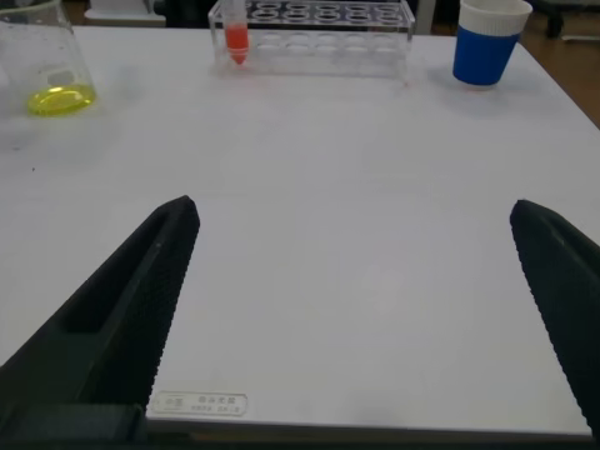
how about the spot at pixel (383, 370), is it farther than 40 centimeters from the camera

No

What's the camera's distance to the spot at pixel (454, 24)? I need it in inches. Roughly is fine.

Roughly 113 inches from the viewpoint.

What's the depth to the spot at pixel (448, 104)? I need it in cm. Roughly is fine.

Around 46 centimeters.

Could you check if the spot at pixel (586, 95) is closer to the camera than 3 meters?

Yes

